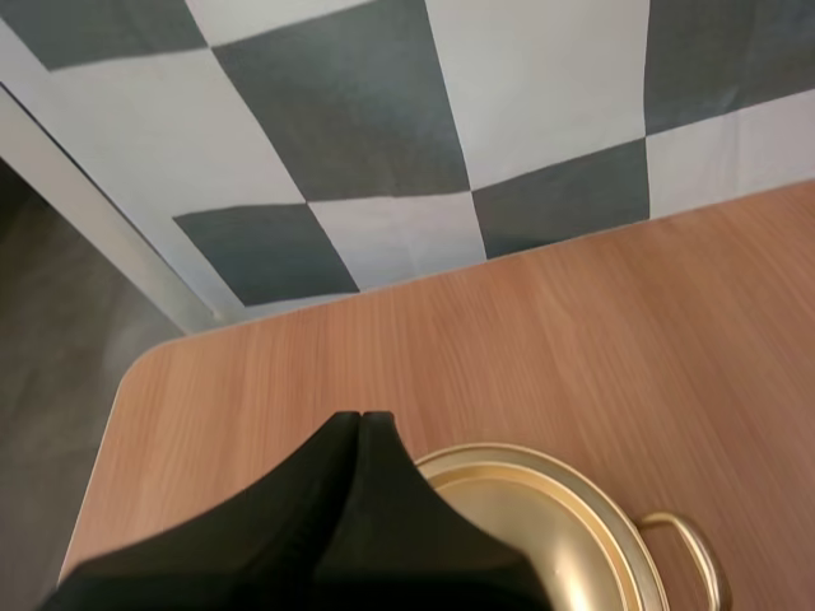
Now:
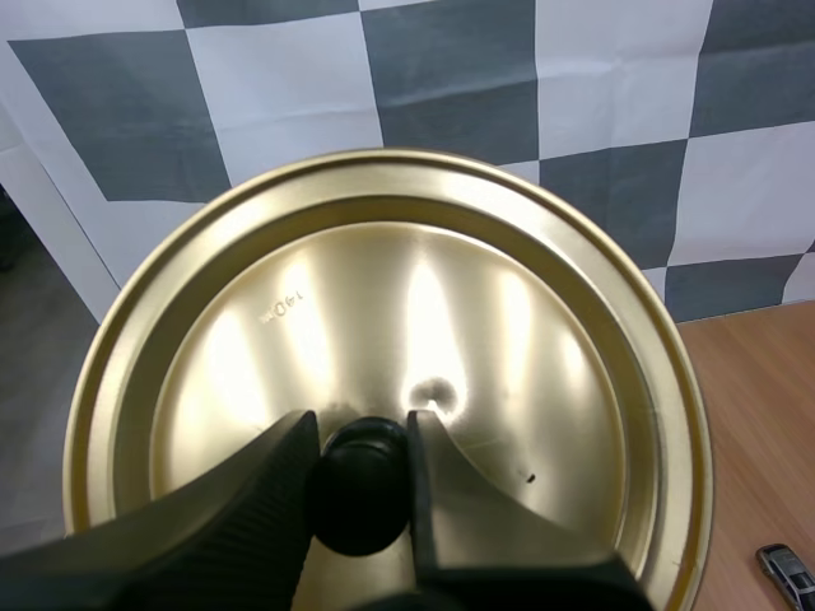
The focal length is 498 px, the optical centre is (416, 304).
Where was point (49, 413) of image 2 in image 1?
[110, 339]
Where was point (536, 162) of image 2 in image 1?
out of view
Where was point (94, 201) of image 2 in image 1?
[30, 74]
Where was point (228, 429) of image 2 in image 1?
out of view
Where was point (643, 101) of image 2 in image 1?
out of view
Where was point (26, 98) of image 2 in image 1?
out of view
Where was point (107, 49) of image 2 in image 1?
out of view
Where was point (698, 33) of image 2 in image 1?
out of view
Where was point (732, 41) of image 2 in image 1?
out of view
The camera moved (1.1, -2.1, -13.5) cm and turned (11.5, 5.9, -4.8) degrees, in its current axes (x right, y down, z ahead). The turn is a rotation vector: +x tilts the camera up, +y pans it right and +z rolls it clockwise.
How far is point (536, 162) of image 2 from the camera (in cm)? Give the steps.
In image 1: out of view, so can't triangulate
Depth by eye ≈ 51.2 cm
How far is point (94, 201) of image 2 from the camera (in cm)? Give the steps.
In image 1: (30, 74)
Lens distortion: small
Corrected for the turn = (30, 74) rotated by (-11.5, -5.9, 4.8) degrees = (-7, 140)
Disparity in x = -7 − 94 = -101 px
Pixels from centre = -7 − 416 = -423 px
Depth = (focal length × move right − pixels from centre × move ahead) / disparity = (498 × 1.1 − (-423) × (-13.5)) / (-101) = (547.8 − 5710.5) / (-101) = -5162.7 / (-101) = 51.1 cm
